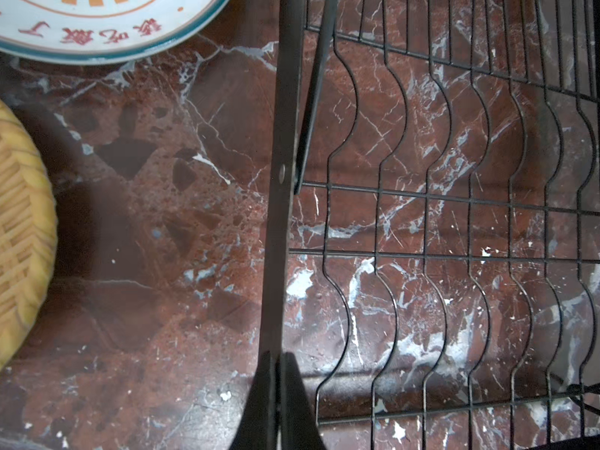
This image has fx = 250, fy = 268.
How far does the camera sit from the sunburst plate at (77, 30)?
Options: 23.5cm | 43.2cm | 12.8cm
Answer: 12.8cm
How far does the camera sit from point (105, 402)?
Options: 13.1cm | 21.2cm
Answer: 13.1cm
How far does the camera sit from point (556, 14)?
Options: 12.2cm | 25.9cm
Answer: 25.9cm
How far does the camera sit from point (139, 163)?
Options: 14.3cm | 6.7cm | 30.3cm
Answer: 14.3cm
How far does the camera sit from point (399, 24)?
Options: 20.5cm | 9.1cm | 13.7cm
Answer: 20.5cm
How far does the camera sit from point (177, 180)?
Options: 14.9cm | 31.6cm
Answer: 14.9cm
